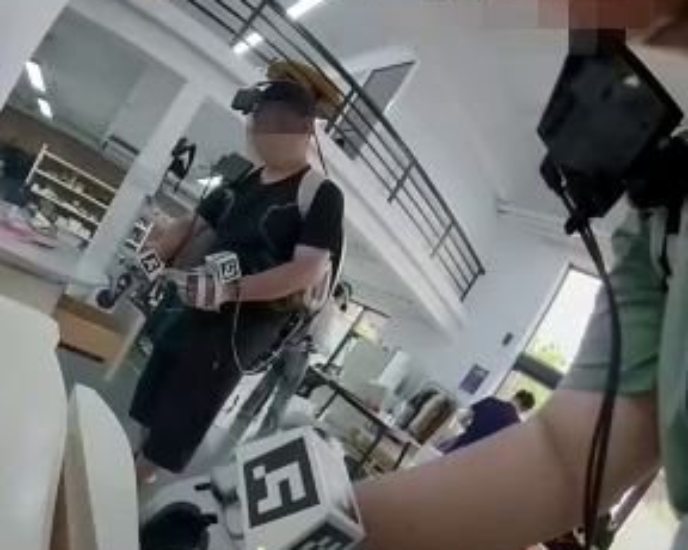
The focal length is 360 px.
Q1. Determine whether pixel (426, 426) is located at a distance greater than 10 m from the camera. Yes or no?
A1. No

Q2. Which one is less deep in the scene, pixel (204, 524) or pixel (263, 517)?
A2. Pixel (263, 517)

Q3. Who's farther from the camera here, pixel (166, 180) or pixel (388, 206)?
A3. Pixel (388, 206)

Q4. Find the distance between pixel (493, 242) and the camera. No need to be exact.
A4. ~7.0 m

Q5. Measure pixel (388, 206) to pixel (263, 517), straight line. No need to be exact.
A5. ~4.9 m

